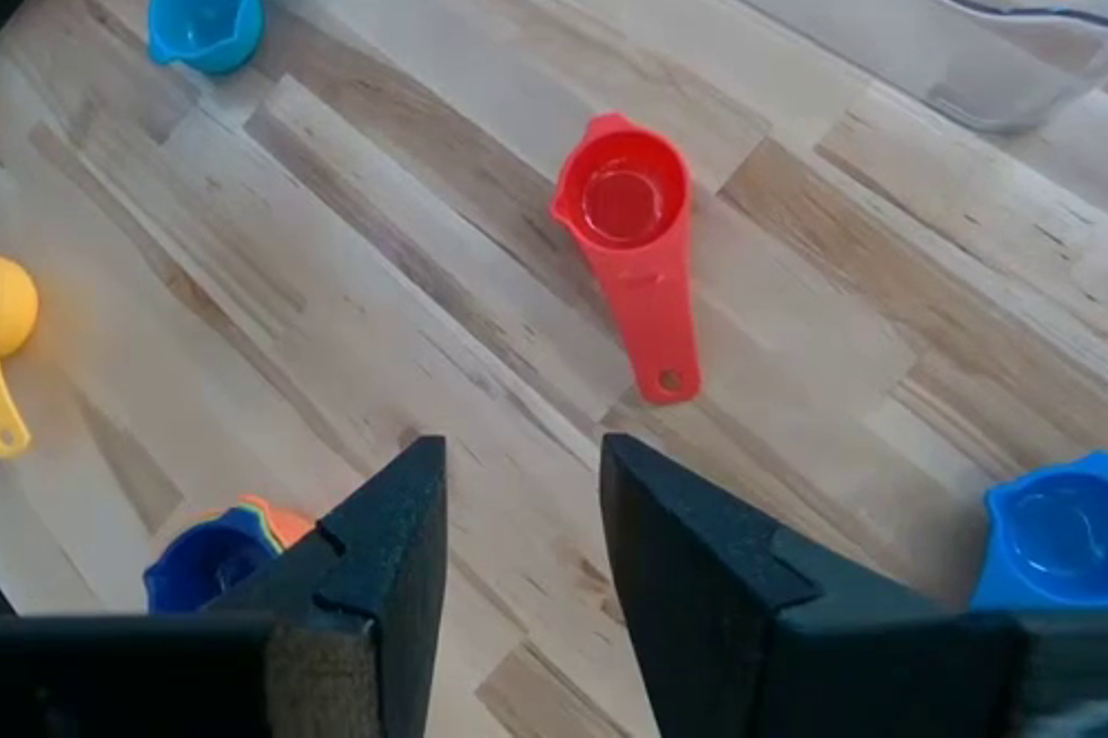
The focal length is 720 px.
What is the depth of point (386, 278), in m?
0.40
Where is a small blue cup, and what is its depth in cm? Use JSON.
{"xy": [1064, 528], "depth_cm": 28.4}
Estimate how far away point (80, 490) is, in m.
0.44
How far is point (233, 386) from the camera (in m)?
0.42
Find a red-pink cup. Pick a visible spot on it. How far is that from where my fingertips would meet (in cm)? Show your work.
Where the fingertips would meet: at (533, 463), depth ≈ 10.9 cm
Red-pink cup: at (630, 240), depth ≈ 35.1 cm
Ahead = object depth − fingertip depth = 35.1 − 10.9 = 24.2 cm
Right of the fingertips ≈ 7.1 cm
Down from the fingertips ≈ -6.8 cm
Distance = √(ahead² + right² + down²) = √(24.2² + 7.1² + (-6.8)²) = 26.1 cm
